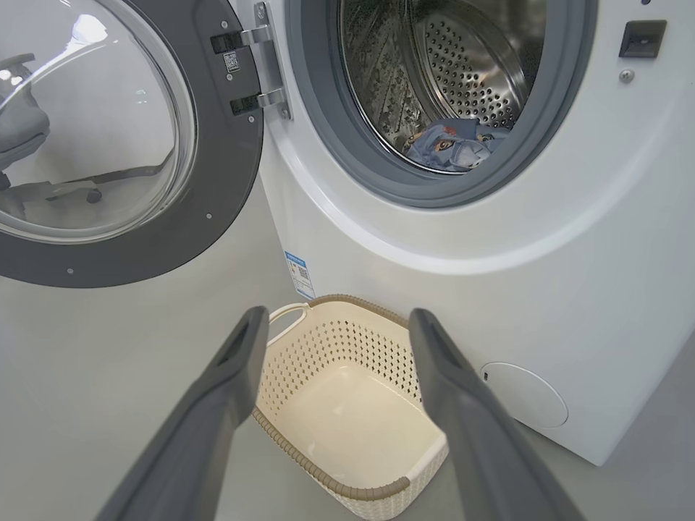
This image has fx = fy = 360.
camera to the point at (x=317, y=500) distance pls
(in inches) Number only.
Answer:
17.6
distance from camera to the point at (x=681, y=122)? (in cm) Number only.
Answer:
22.0
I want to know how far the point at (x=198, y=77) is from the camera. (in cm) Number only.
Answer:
41.5
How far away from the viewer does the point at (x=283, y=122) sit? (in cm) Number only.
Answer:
51.2
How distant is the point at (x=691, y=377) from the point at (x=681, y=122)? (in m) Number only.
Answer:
0.461
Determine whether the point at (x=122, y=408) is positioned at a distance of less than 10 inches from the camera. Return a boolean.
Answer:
False
